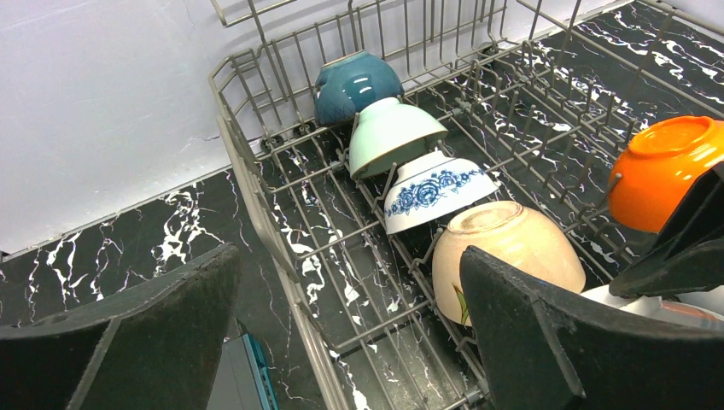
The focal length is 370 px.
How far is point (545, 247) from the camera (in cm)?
26.0
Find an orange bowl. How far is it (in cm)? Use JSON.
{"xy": [674, 149], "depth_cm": 27.9}
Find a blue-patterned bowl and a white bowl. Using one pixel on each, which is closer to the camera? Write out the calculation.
Blue-patterned bowl: at (358, 80), depth ~ 44.2 cm
White bowl: at (443, 183), depth ~ 32.4 cm
Compare the depths: 32.4 < 44.2
Answer: white bowl
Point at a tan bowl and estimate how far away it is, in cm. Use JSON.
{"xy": [509, 230], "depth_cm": 26.4}
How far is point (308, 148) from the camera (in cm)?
53.4
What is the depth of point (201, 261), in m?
0.119
